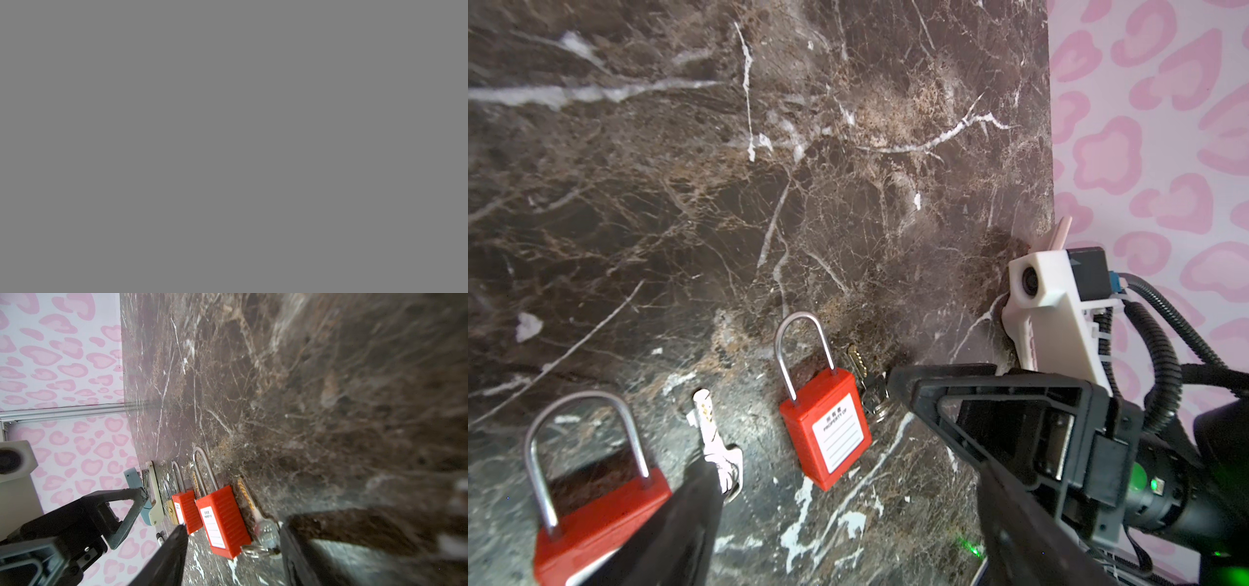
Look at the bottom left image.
If you measured from the camera, how much farther would the key at [263, 531] be than the surface at [281, 486]?
~2.1 cm.
Next: the surface at [219, 319] or the surface at [87, 509], which is closer to the camera?
The surface at [219, 319].
Distance from camera: which is greater, the surface at [69, 464] or the surface at [234, 498]?
The surface at [69, 464].
Which sits in front relative to the camera, the surface at [179, 315] or the surface at [49, 362]?
The surface at [179, 315].
Between the surface at [87, 509] and the key at [263, 531], what's the distance?
~20.1 cm.
